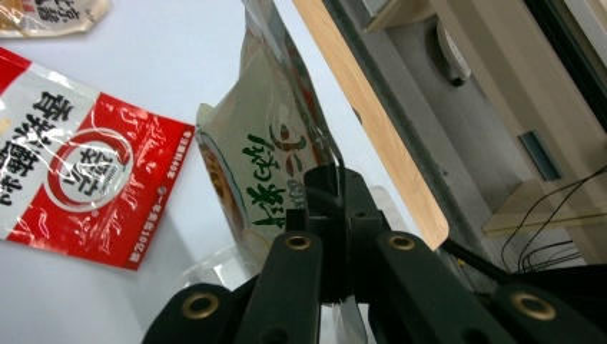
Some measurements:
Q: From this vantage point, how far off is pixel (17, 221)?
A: Close to 0.25 m.
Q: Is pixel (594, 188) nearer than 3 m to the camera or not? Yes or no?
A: yes
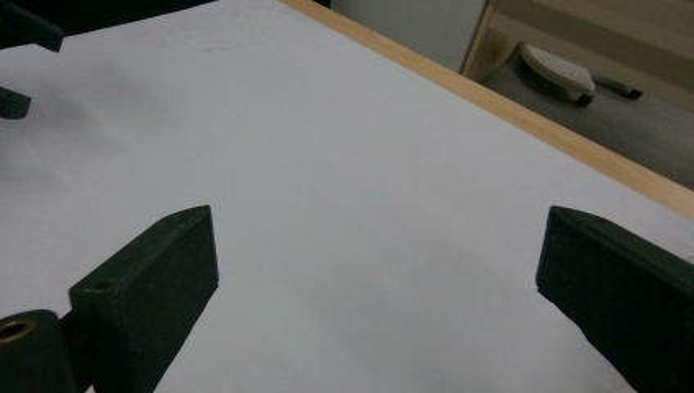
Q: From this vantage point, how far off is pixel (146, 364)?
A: Close to 0.06 m.
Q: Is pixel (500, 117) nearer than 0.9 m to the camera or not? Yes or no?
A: yes
